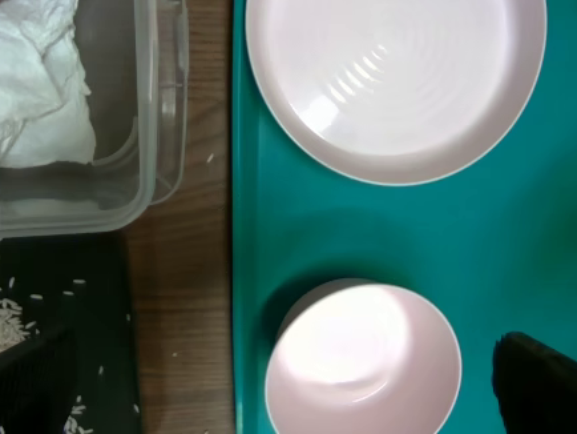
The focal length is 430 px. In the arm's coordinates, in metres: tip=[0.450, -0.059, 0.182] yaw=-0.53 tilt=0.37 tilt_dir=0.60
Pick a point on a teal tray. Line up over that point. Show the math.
Teal tray: at (479, 238)
Spot straight below the gripper: (240, 215)
Offset right in the image ≈ 0.168 m
Offset up in the image ≈ -0.021 m
Image right, in the arm's axes = (cos(yaw), sin(yaw)) = (cos(-0.53), sin(-0.53)) = (0.863, -0.506)
Image up, in the arm's axes = (-sin(yaw), cos(yaw)) = (0.506, 0.863)
Move = offset right × image right + offset up × image up = 0.168 × (0.863, -0.506) + (-0.021) × (0.506, 0.863) = (0.134, -0.103) m
Target = tip + move = (0.450, -0.059) + (0.134, -0.103) = (0.584, -0.162) m
Distance to move = √(0.134² + (-0.103)²) = 0.169 m
Lined up before the move (within 0.02 m)? 0.169 ≥ 0.02, so no
